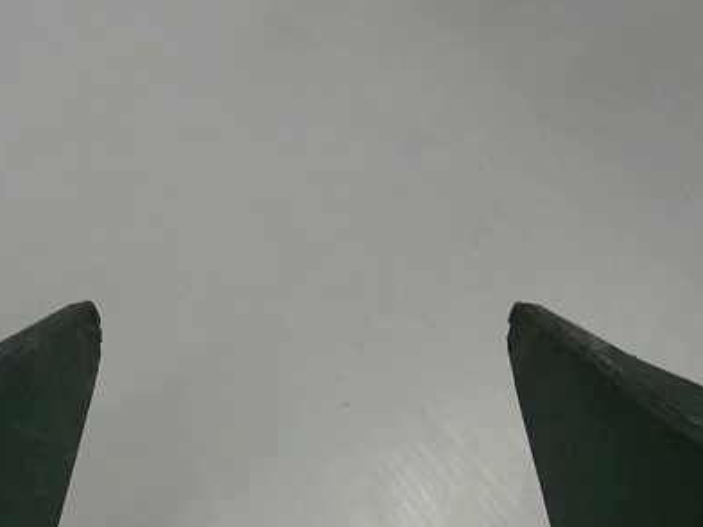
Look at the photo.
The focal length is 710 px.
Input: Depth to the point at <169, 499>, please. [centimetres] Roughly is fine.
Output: 36 cm.
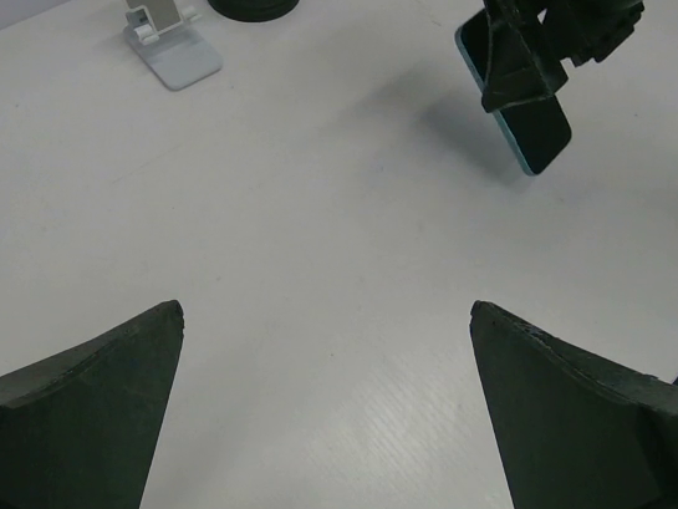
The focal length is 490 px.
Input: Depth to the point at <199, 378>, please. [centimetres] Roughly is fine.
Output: 37 cm.
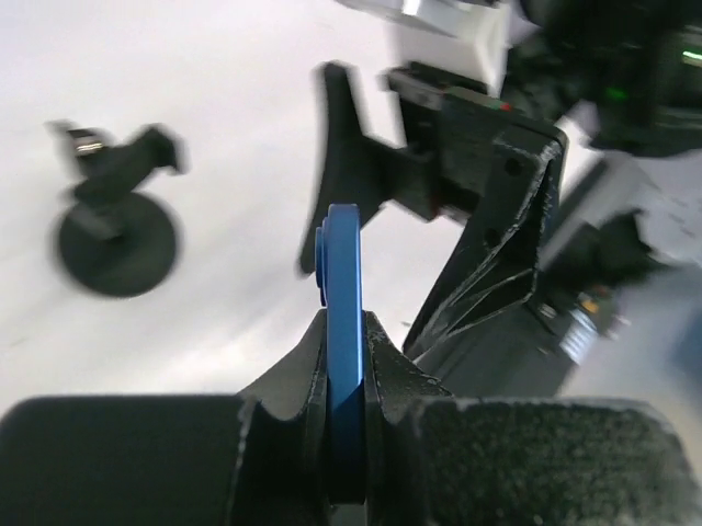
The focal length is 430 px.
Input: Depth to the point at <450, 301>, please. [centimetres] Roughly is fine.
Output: 21 cm.
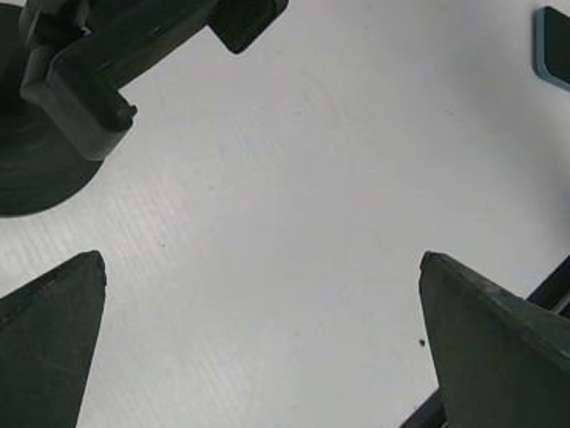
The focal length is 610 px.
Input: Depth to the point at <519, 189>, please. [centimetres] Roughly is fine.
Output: 52 cm.
